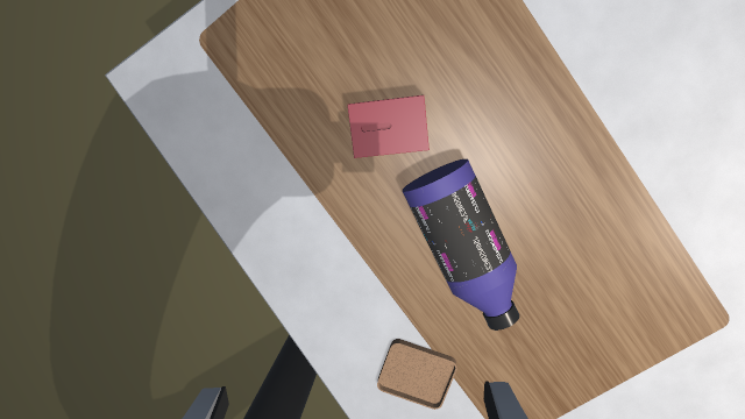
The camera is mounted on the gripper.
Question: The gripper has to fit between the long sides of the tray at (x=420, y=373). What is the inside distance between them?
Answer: approx. 54 mm

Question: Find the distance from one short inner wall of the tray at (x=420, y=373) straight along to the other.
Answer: approx. 66 mm

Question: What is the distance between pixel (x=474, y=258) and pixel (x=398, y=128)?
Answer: approx. 125 mm

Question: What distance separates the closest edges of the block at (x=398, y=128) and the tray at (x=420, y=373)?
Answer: approx. 191 mm

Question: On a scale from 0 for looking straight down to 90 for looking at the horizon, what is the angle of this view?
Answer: approx. 14 degrees

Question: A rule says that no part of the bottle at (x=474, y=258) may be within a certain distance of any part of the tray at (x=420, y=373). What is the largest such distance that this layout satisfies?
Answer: approx. 61 mm

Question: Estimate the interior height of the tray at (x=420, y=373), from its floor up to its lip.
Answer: approx. 8 mm

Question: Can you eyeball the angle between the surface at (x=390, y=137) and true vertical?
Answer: approx. 90 degrees

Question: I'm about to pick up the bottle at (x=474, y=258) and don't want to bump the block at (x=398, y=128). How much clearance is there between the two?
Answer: approx. 23 mm

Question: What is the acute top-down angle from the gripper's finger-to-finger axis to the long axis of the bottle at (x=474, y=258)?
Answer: approx. 65 degrees

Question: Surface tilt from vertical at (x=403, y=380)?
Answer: approx. 90 degrees

